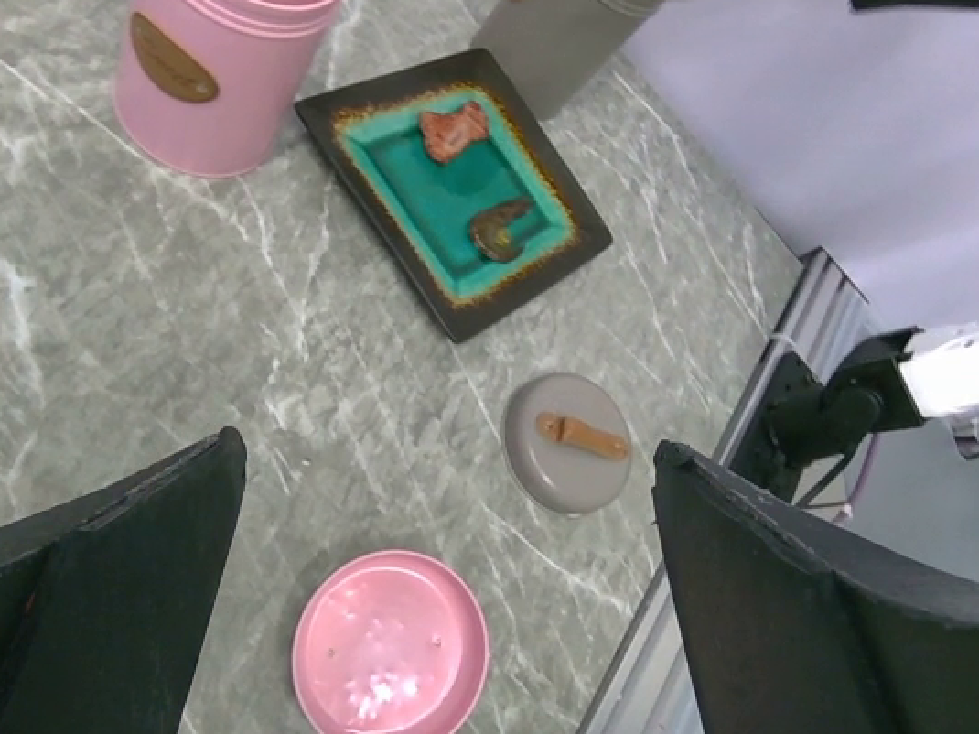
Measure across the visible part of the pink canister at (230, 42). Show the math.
Actual size ≈ 9.8 cm
Edge pixels: (127, 24), (311, 57)
Size in pixels = sqrt((311 - 127)^2 + (57 - 24)^2) = 187 px
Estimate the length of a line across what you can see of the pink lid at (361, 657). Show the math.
Actual size ≈ 11.1 cm
Edge pixels: (293, 657), (487, 657)
Size in pixels = 487 - 293 = 194 px
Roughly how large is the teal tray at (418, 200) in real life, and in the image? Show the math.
Actual size ≈ 20.7 cm
Edge pixels: (387, 76), (536, 296)
Size in pixels = sqrt((536 - 387)^2 + (296 - 76)^2) = 266 px
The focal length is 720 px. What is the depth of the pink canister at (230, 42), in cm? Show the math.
Distance from the camera = focal length * actual size / size in pixels = 720 * 9.8 / 187 = 37.7 cm
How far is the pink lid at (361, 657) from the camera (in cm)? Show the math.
Distance from the camera = focal length * actual size / size in pixels = 720 * 11.1 / 194 = 41.2 cm
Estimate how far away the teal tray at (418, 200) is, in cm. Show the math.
Distance from the camera = focal length * actual size / size in pixels = 720 * 20.7 / 266 = 56.0 cm
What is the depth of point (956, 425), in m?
0.873
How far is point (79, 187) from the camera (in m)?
0.430
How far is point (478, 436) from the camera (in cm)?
51.5
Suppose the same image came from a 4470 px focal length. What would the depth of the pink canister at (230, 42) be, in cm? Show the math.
Distance from the camera = focal length * actual size / size in pixels = 4470 * 9.8 / 187 = 234.3 cm
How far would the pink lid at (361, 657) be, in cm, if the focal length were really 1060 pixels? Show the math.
Distance from the camera = focal length * actual size / size in pixels = 1060 * 11.1 / 194 = 60.6 cm
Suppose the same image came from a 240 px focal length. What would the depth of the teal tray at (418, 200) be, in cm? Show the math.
Distance from the camera = focal length * actual size / size in pixels = 240 * 20.7 / 266 = 18.7 cm
